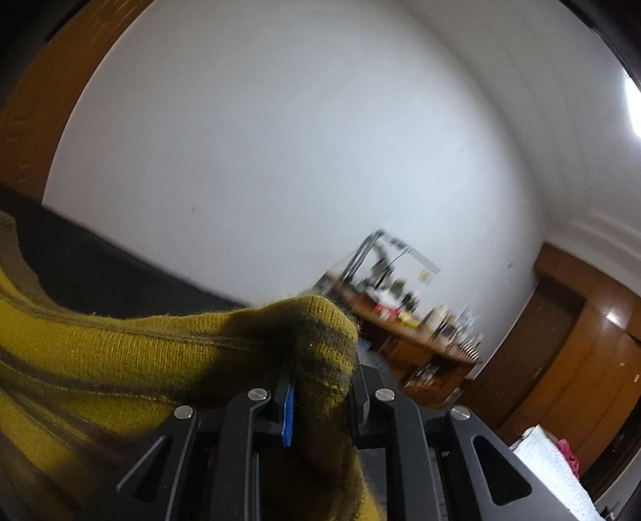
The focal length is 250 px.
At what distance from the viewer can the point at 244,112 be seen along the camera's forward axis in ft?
3.61

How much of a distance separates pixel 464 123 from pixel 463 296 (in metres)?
1.64

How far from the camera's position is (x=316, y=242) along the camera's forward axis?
1.56 metres

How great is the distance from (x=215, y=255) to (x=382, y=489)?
144.3 cm

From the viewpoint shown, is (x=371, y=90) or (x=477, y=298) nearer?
(x=371, y=90)

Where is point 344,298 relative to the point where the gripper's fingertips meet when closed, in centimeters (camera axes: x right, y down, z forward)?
(10.1, 5.7, 131.6)

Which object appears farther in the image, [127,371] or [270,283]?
[270,283]

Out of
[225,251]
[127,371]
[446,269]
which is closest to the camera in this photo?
[127,371]

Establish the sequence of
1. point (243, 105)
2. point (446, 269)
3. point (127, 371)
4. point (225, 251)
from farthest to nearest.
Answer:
point (446, 269)
point (225, 251)
point (243, 105)
point (127, 371)

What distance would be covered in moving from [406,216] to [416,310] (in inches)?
33.67

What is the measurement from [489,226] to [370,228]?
1351 mm

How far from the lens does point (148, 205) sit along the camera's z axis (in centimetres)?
113.7

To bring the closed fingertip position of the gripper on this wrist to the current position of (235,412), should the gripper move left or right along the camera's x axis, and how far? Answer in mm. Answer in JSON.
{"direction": "left", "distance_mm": 29}

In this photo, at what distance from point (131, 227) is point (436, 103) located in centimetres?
224.9

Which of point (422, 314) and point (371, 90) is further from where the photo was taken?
point (422, 314)

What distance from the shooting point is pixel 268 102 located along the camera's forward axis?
1.11m

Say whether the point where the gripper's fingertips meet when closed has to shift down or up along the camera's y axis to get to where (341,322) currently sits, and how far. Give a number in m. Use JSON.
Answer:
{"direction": "up", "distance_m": 0.021}

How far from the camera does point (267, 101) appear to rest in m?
1.11

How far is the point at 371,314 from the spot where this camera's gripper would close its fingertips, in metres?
1.31

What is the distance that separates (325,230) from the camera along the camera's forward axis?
1.54m

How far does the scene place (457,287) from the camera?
2154mm

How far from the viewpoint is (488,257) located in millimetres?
2165

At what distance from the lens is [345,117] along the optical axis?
1273mm

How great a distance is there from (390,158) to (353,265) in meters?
0.77

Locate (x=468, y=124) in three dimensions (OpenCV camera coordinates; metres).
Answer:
(1.185, -1.319, 1.519)

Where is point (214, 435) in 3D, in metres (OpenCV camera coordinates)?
(-0.035, 0.048, 0.061)

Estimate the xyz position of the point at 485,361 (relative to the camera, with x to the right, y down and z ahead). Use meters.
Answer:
(2.418, 1.205, 3.104)
